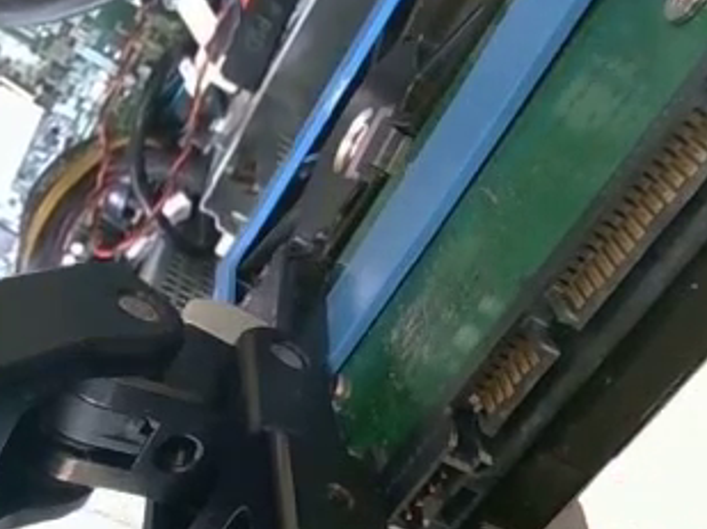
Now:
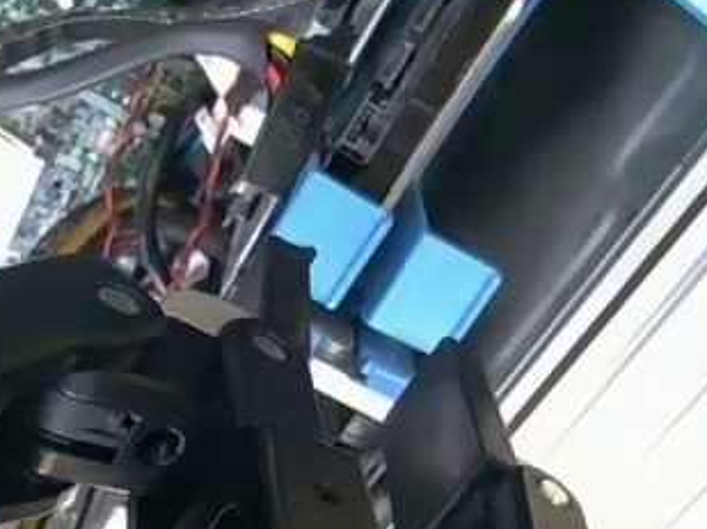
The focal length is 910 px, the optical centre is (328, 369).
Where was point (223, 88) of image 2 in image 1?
[203, 39]
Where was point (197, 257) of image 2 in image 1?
[180, 196]
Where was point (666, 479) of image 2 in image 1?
hidden
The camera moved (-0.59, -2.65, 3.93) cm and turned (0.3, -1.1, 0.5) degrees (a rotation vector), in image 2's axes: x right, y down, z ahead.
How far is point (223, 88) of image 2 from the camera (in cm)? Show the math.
Match in image 1: (203, 39)
Lens distortion: small
With the camera's turn undone = (203, 39) rotated by (-0.3, 1.1, -0.5) degrees = (218, 46)
Parallax in y = 46 - 88 = -42 px
Pixels from centre = 46 - 369 = -323 px
Depth = (focal length * move down - pixels from centre * move ahead) / parallax = (910 * (-2.65) - (-323) * 3.93) / (-42) = (-2411.5 - (-1269.39)) / (-42) = -1142.11 / (-42) = 27.2 cm
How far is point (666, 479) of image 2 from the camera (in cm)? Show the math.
Match in image 1: hidden, so can't triangulate
Depth ≈ 41.8 cm
